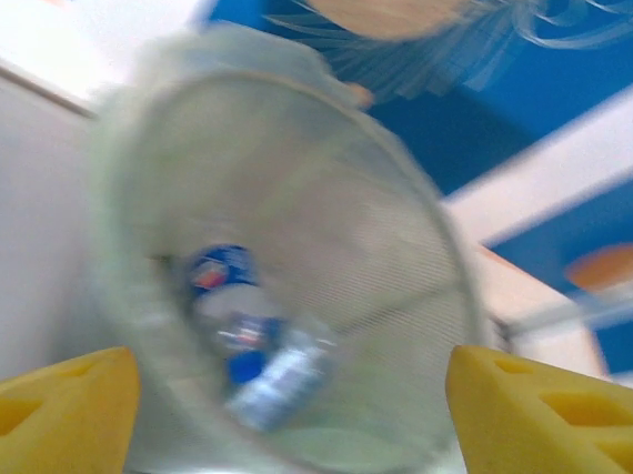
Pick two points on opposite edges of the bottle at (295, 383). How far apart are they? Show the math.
Physical span: about 4.9 cm
Endpoints: (269, 362), (313, 398)
Span in the image = sqrt((313 - 269)^2 + (398 - 362)^2) = 57 px
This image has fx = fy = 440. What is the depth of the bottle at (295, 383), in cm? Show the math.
Depth = focal length * physical span / span in the image = 440 * 4.9 / 57 = 37.8 cm
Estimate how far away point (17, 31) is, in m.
0.481
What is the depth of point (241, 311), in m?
0.370
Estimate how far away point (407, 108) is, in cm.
51.1
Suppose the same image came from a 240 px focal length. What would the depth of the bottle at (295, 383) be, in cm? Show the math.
Depth = focal length * physical span / span in the image = 240 * 4.9 / 57 = 20.6 cm
